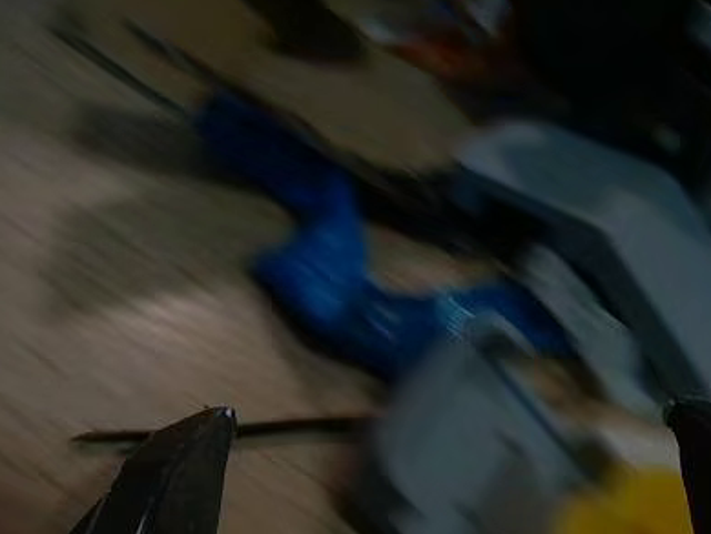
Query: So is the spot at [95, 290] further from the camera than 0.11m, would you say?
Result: Yes.
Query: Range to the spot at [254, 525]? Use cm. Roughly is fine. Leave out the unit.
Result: 12
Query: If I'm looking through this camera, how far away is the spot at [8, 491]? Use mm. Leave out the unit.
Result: 110
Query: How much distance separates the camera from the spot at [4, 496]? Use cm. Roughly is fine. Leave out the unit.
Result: 11
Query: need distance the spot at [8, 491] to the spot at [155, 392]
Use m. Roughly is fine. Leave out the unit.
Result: 0.03
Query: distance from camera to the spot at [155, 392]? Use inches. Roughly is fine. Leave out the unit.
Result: 5
